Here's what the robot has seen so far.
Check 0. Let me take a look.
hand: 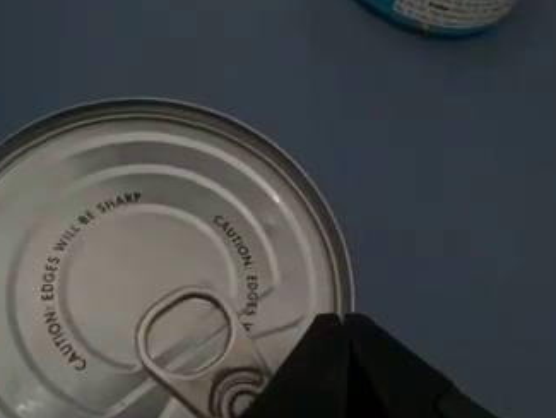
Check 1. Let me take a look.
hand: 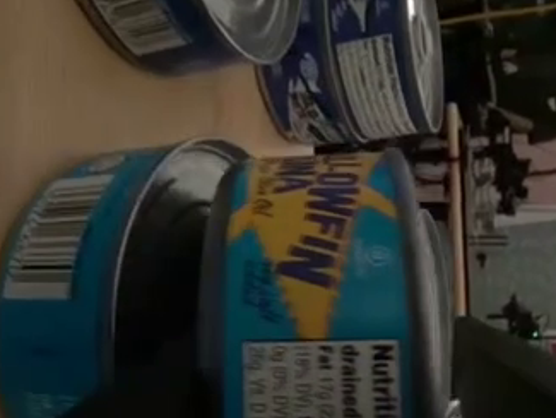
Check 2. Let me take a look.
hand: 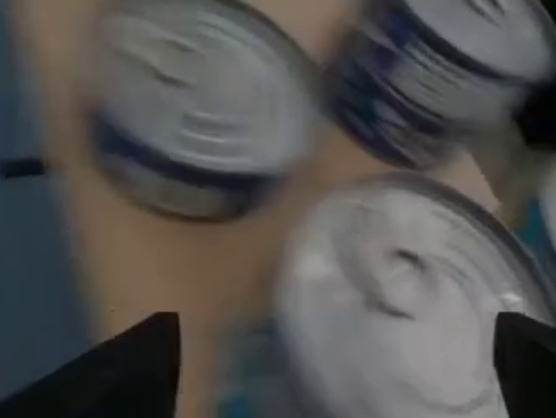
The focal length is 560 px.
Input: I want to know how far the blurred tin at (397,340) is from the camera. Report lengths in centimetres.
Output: 12.5 centimetres
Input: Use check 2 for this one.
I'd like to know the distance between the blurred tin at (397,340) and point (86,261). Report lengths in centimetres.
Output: 10.3 centimetres
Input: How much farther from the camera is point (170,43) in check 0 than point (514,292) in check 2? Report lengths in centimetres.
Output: 2.9 centimetres
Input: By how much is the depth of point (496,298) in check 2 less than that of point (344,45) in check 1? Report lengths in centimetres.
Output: 7.1 centimetres
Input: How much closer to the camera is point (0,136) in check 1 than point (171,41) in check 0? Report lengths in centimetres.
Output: 6.0 centimetres
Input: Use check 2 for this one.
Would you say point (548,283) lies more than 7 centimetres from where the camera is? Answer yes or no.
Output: yes
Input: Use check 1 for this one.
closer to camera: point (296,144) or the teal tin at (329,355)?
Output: the teal tin at (329,355)
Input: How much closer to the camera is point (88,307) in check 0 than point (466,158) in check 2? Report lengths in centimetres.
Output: 15.9 centimetres
